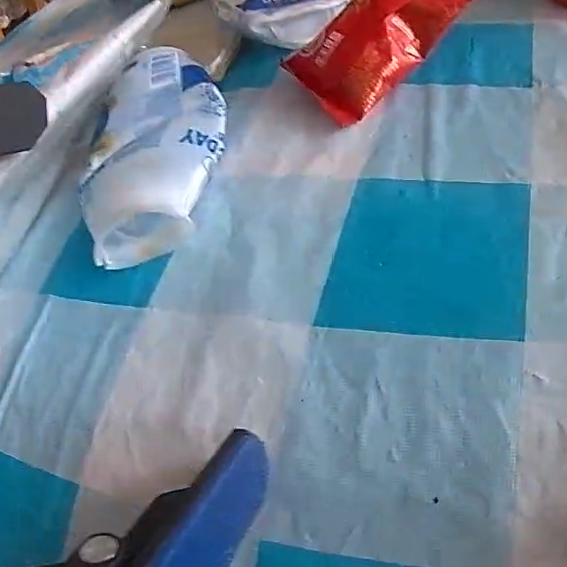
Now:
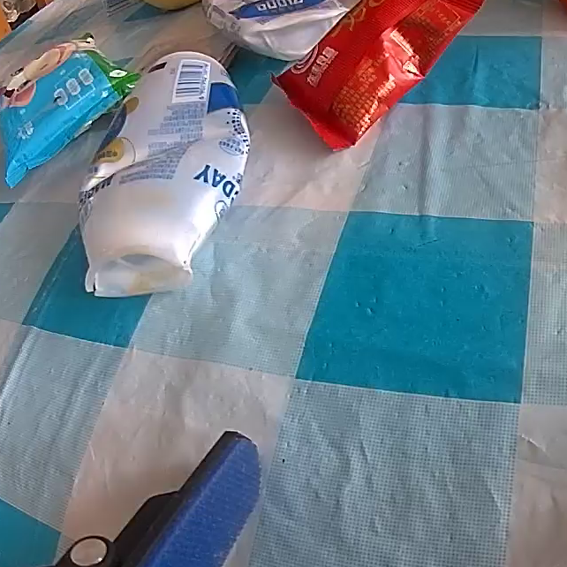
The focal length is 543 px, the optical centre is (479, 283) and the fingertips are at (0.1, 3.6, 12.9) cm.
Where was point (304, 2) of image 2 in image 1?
out of view
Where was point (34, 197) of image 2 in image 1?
[48, 181]
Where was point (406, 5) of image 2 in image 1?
out of view
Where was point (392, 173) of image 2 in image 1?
[398, 144]
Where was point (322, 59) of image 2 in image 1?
[329, 42]
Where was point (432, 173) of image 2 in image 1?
[435, 143]
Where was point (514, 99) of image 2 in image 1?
[509, 78]
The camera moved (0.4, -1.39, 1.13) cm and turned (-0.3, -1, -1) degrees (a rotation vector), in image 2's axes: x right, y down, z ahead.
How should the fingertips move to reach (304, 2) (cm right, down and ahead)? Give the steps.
In image 1: out of view, so can't triangulate
Estimated depth ≈ 21.7 cm
Right of the camera ≈ -8.1 cm
Down from the camera ≈ -13.0 cm
Offset = (right, down, depth) - fingertips = (-8.1, -13.0, 21.7) - (0.1, 3.6, 12.9) = (-8.2, -16.6, 8.8) cm
Between the fingers? no
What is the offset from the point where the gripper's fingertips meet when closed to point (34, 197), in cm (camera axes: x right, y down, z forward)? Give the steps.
In image 1: (48, 181)
Lens distortion: too large to triangulate
Estimated depth ≈ 17.3 cm
Right of the camera ≈ -19.2 cm
Down from the camera ≈ -3.7 cm
Offset = (right, down, depth) - fingertips = (-19.2, -3.7, 17.3) - (0.1, 3.6, 12.9) = (-19.3, -7.3, 4.4) cm
Between the fingers? no
